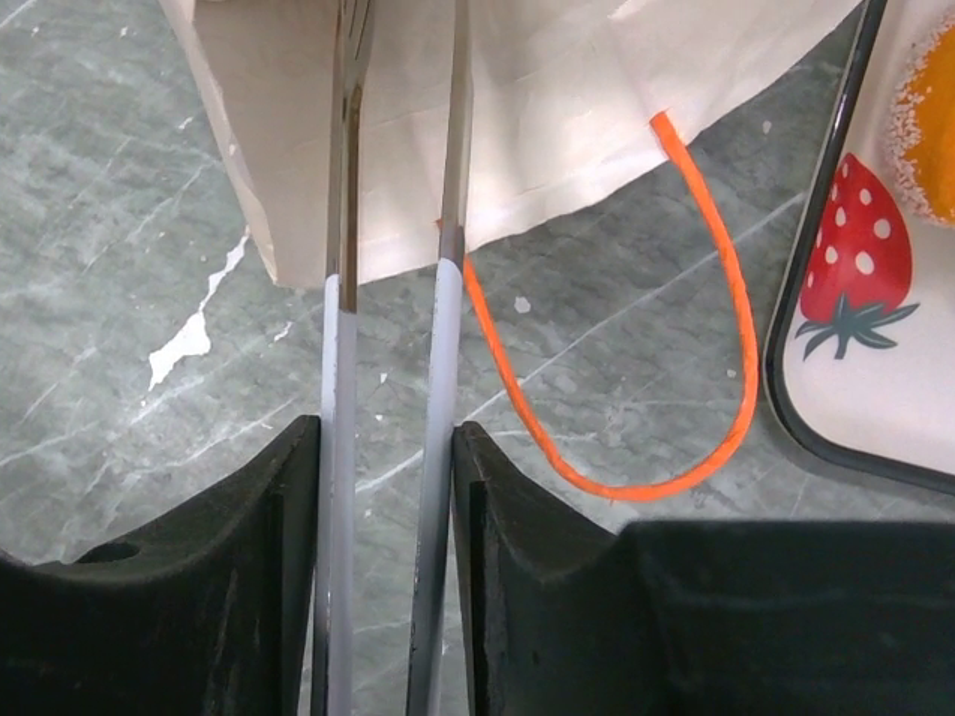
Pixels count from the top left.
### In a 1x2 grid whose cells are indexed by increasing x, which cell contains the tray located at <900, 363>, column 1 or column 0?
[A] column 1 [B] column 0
[A] column 1

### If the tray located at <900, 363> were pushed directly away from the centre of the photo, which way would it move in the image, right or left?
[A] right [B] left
[A] right

